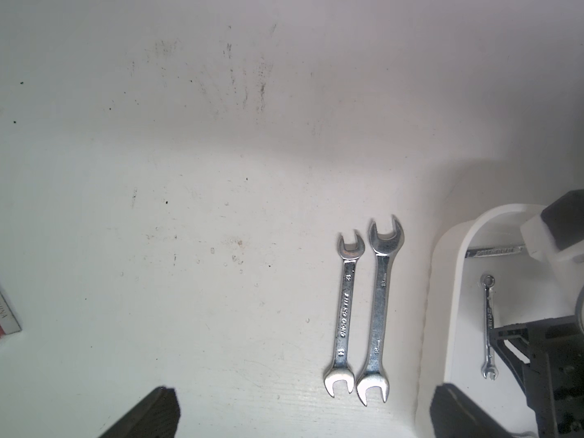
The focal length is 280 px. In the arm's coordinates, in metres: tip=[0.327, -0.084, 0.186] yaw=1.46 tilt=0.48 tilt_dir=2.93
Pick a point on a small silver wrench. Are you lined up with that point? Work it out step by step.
Small silver wrench: at (487, 280)
Spot straight below the gripper: (298, 298)
Offset right in the picture ~ 0.192 m
Offset up in the picture ~ 0.016 m
Picture right, in the arm's axes = (cos(yaw), sin(yaw)) = (cos(1.46), sin(1.46)) = (0.111, 0.994)
Picture up, in the arm's axes = (-sin(yaw), cos(yaw)) = (-0.994, 0.111)
Move = offset right * picture right + offset up * picture up = 0.192 * (0.111, 0.994) + 0.016 * (-0.994, 0.111) = (0.005, 0.193) m
Target = tip + move = (0.327, -0.084) + (0.005, 0.193) = (0.332, 0.109) m
Distance to move = sqrt(0.005**2 + 0.193**2) = 0.193 m
Lined up (within 0.02 m)? 0.193 >= 0.02, so no
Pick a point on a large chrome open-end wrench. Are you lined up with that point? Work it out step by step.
Large chrome open-end wrench: at (386, 244)
Spot straight below the gripper: (298, 298)
Offset right in the picture ~ 0.088 m
Offset up in the picture ~ 0.051 m
Picture right, in the arm's axes = (cos(yaw), sin(yaw)) = (cos(1.46), sin(1.46)) = (0.111, 0.994)
Picture up, in the arm's axes = (-sin(yaw), cos(yaw)) = (-0.994, 0.111)
Move = offset right * picture right + offset up * picture up = 0.088 * (0.111, 0.994) + 0.051 * (-0.994, 0.111) = (-0.041, 0.093) m
Target = tip + move = (0.327, -0.084) + (-0.041, 0.093) = (0.286, 0.009) m
Distance to move = sqrt((-0.041)**2 + 0.093**2) = 0.102 m
Lined up (within 0.02 m)? 0.102 >= 0.02, so no
